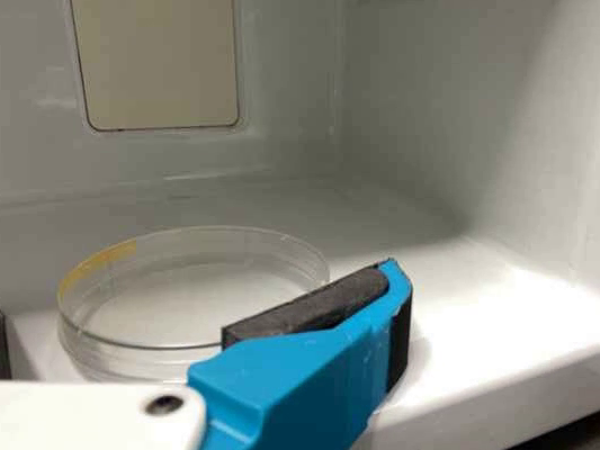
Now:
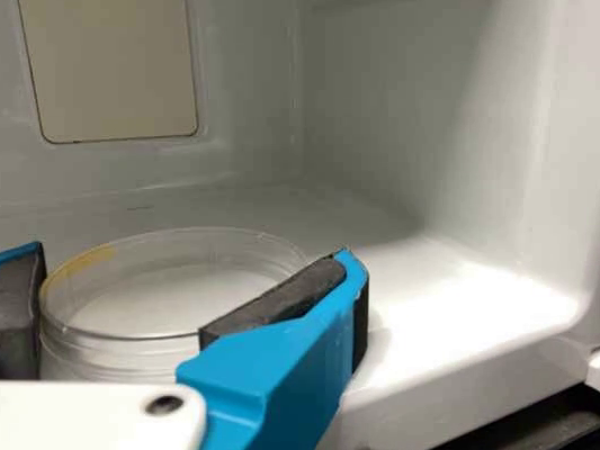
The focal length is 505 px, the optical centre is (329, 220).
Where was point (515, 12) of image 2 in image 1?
[582, 14]
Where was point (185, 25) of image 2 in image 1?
[229, 14]
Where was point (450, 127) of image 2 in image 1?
[503, 129]
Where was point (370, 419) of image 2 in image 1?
[421, 428]
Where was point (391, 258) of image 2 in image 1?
[435, 260]
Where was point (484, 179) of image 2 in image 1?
[538, 184]
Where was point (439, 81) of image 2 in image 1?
[493, 80]
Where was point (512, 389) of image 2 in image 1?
[563, 403]
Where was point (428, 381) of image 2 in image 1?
[479, 393]
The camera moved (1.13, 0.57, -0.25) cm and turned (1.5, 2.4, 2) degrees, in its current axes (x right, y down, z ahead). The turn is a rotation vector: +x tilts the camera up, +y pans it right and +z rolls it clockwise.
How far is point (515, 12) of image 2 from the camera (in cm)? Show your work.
Same point in image 1: (582, 14)
Lens distortion: small
With the camera's turn undone = (582, 14) rotated by (-1.5, -2.4, -2) degrees = (547, 25)
Shift in x = 547 − 515 = 32 px
Pixels from centre = 547 − 329 = 218 px
Depth = (focal length × move right − pixels from centre × move ahead) / shift = (505 × 1.13 − 218 × (-0.25)) / 32 = (570.65 − (-54.5)) / 32 = 625.15 / 32 = 19.5 cm
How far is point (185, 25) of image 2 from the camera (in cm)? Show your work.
Same point in image 1: (229, 14)
Lens distortion: small
With the camera's turn undone = (229, 14) rotated by (-1.5, -2.4, -2) degrees = (201, 31)
Shift in x = 201 − 185 = 16 px
Pixels from centre = 201 − 329 = -128 px
Depth = (focal length × move right − pixels from centre × move ahead) / shift = (505 × 1.13 − (-128) × (-0.25)) / 16 = (570.65 − 32) / 16 = 538.65 / 16 = 33.7 cm
